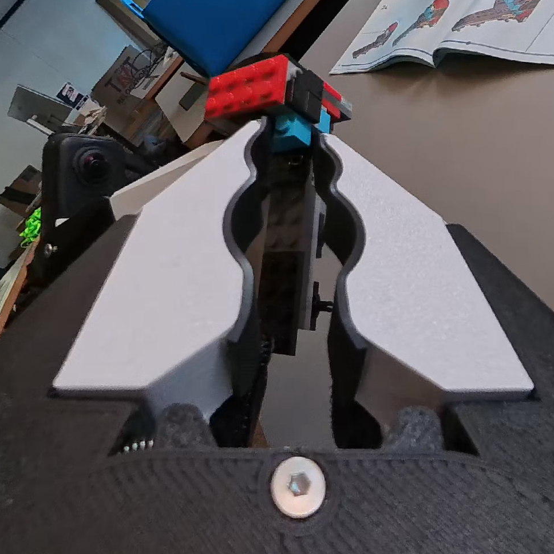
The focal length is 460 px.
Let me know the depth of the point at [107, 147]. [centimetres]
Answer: 27.8
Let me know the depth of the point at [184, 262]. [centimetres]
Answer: 8.6
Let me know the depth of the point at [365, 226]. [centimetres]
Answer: 9.3
